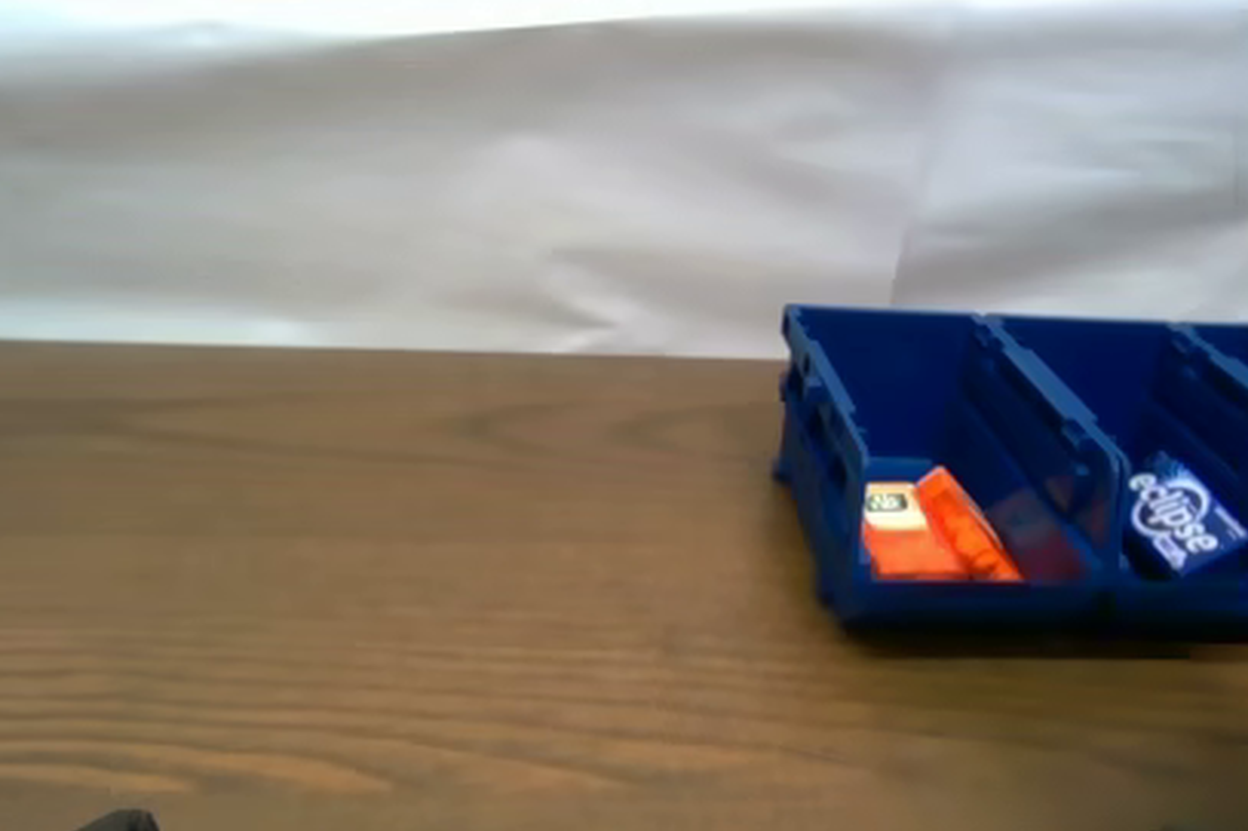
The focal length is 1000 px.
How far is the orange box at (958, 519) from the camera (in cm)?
43.3
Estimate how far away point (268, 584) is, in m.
0.412
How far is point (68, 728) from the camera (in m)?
0.338
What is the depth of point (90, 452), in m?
0.496
